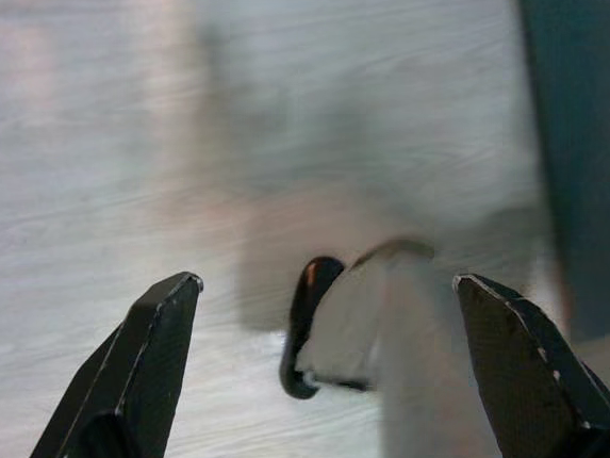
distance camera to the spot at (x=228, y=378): 62.5 centimetres
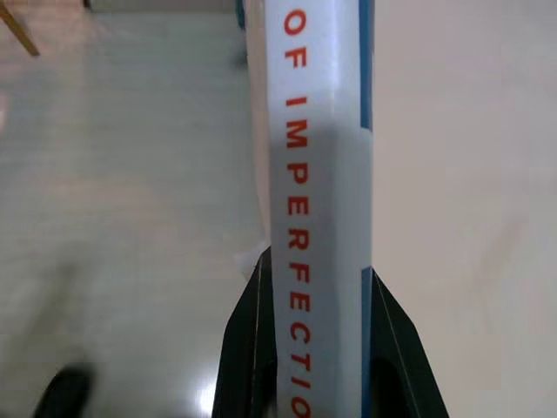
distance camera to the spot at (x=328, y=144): 6.3 centimetres
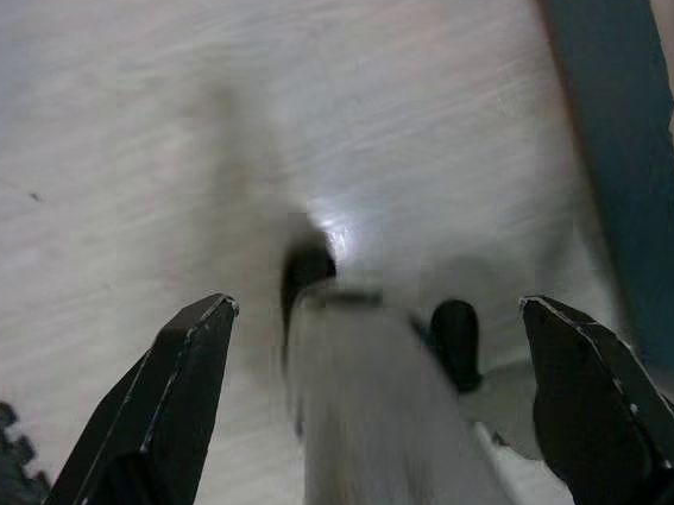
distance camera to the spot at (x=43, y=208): 65.7 centimetres
